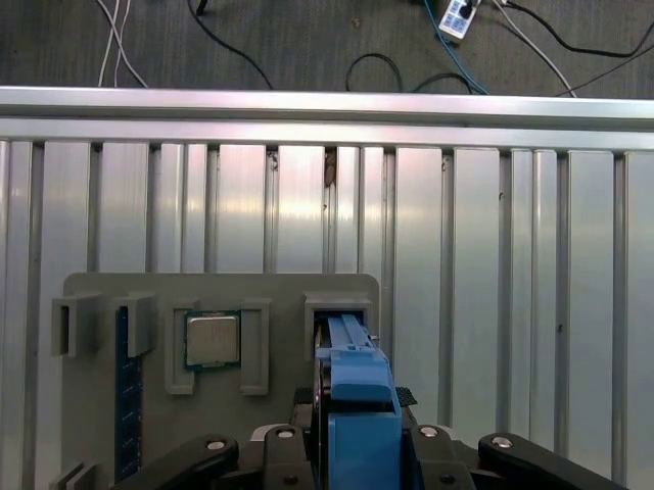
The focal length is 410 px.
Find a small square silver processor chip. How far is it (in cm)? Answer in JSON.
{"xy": [212, 334], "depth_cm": 25.4}
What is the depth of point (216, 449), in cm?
10.3
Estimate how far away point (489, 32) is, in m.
1.135
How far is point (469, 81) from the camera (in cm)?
113.3
